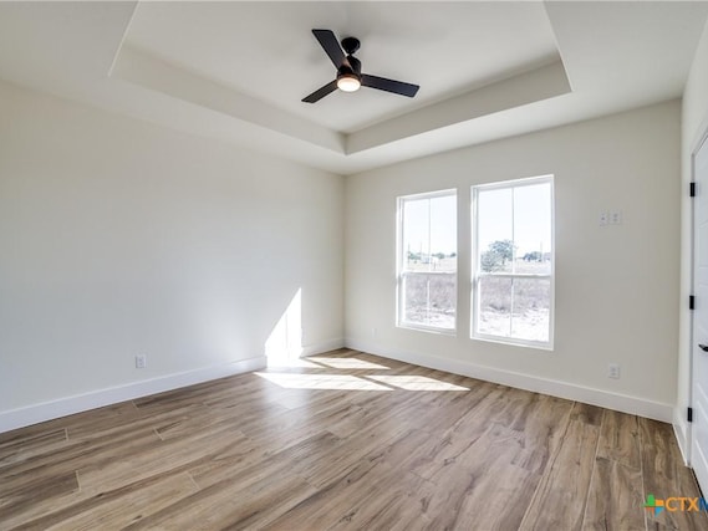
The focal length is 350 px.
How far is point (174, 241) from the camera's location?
365cm

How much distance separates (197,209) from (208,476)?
2653 millimetres

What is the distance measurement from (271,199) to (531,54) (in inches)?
123

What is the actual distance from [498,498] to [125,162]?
4015mm

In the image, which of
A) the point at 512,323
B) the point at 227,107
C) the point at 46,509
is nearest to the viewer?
the point at 46,509

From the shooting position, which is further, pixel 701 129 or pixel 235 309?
pixel 235 309

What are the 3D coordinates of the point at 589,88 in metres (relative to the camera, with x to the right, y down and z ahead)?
(1.83, -1.38, 2.75)

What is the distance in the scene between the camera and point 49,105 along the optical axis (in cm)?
290

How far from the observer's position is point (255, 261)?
4.37 metres

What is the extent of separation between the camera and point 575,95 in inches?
111

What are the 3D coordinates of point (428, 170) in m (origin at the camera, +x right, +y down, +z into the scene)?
(0.96, -1.21, 4.50)

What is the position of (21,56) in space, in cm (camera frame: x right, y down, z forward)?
(-225, -142, 235)

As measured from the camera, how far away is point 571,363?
11.3 feet

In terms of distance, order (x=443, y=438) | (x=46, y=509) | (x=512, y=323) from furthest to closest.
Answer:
(x=512, y=323) > (x=443, y=438) > (x=46, y=509)

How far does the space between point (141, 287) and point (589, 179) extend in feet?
14.5

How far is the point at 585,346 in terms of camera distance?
3.37 m

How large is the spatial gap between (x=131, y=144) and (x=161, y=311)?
1.65m

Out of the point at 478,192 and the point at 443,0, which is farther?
the point at 478,192

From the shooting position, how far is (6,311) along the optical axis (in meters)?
2.71

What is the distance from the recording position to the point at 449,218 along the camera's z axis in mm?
4437

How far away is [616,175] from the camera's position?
125 inches

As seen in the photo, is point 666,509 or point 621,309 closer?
point 666,509

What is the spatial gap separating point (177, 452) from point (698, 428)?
342cm
